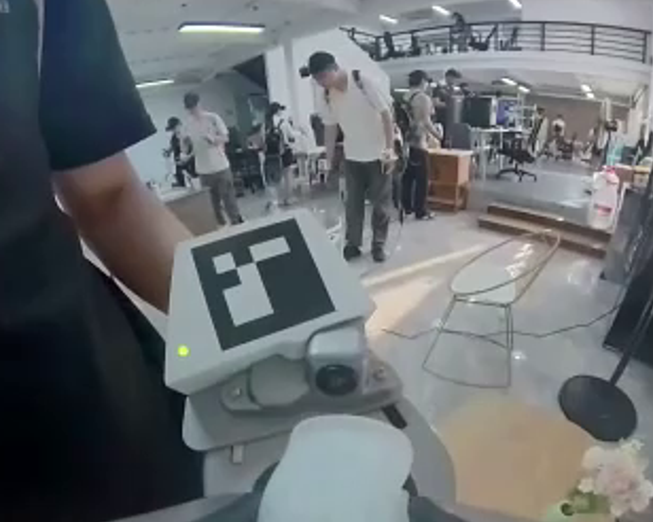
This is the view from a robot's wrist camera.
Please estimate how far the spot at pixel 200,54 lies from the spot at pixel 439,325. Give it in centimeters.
About 587.3 cm.
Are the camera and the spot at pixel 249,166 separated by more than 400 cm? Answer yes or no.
yes
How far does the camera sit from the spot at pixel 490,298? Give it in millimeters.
That's 1313 mm.
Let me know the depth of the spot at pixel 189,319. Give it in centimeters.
The depth is 12.5 cm.
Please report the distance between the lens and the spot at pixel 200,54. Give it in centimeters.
About 513.0 cm.
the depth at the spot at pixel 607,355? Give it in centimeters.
The spot at pixel 607,355 sits about 150.4 cm away.
